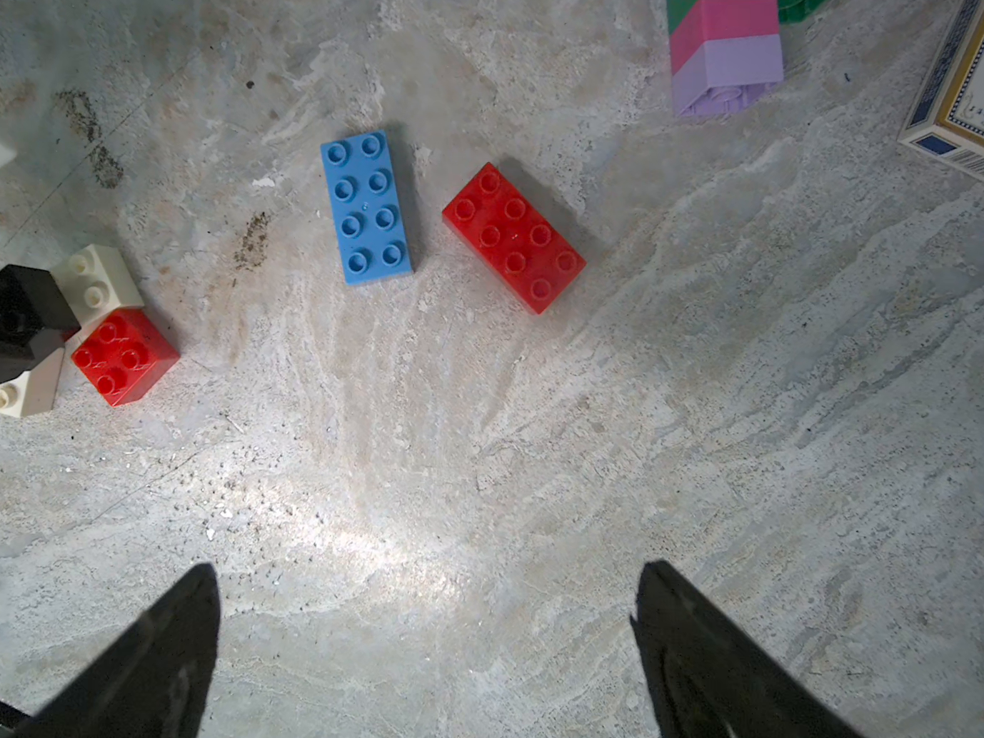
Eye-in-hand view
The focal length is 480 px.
gripper opening for the blue oblong brick located at (367, 210): 3.2 cm.
the red oblong brick located at (515, 238) length estimate: 6.3 cm.
grip width for the red oblong brick located at (515, 238): 3.2 cm.
the blue oblong brick located at (367, 210) depth from viewpoint: 22.3 cm.
